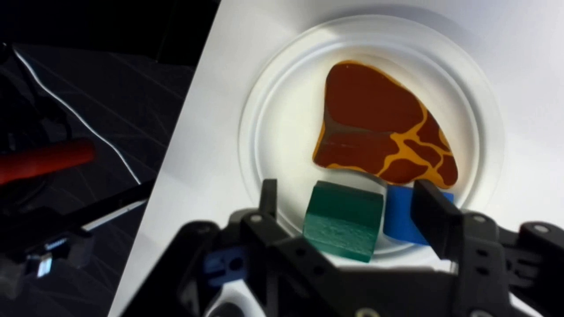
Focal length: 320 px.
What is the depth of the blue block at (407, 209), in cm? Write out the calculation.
Actual size ≈ 3.0 cm
Edges: (405, 241), (410, 188)
Size in pixels = √((410 - 405)² + (241 - 188)²) = 53 px
Depth = focal length × actual size / size in pixels = 320 × 3.0 / 53 = 18.1 cm
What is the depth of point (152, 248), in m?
0.26
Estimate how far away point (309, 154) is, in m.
0.21
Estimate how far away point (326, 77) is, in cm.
19.1
